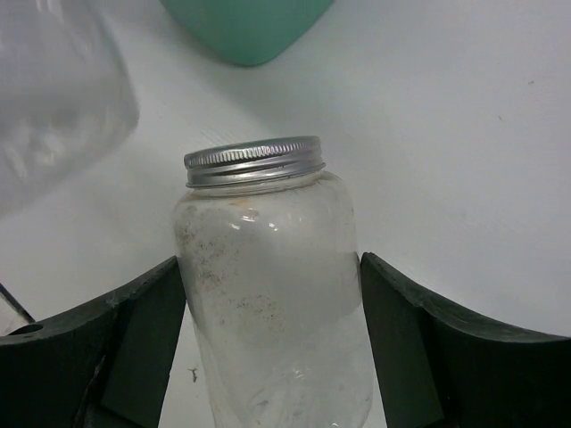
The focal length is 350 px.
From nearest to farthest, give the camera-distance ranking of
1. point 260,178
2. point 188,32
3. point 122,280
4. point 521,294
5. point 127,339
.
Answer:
point 127,339 < point 260,178 < point 521,294 < point 122,280 < point 188,32

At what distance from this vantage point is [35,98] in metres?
0.397

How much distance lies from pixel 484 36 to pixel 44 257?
51.0 cm

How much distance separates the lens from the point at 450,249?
12.77 inches

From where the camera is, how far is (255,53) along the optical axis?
0.356 m

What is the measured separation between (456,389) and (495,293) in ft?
0.970

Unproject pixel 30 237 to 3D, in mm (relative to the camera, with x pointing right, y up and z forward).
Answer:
(-269, -22, 365)

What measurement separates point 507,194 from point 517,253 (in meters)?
0.056

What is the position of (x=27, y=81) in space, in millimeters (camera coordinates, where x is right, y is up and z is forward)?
(-300, 156, 402)

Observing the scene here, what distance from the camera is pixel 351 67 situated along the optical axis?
368 millimetres

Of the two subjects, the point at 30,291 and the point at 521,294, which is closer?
the point at 521,294

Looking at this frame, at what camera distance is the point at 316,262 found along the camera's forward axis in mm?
117

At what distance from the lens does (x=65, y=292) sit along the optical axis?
350 millimetres

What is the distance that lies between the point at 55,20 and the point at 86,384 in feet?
1.620

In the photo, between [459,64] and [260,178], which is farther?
[459,64]

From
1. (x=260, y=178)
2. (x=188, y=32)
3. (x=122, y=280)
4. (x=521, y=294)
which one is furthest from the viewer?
(x=188, y=32)

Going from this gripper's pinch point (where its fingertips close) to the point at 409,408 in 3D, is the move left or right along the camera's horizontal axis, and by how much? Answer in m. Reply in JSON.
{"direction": "right", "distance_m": 0.037}

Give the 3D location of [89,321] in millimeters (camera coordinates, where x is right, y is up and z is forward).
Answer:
(-45, -24, 80)

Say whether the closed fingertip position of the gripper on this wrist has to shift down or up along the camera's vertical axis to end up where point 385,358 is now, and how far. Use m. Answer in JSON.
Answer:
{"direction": "down", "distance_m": 0.026}

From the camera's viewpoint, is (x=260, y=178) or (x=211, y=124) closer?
(x=260, y=178)

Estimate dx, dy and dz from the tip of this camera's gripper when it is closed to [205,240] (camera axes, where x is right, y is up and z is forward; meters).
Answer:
(-0.022, 0.011, -0.033)

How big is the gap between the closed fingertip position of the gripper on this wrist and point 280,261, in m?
0.037

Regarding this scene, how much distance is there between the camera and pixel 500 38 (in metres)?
0.361

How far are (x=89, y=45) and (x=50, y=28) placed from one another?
0.193 feet

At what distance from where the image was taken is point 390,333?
106 millimetres

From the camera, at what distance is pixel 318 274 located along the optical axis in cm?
11.9

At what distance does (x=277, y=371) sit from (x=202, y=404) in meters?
0.237
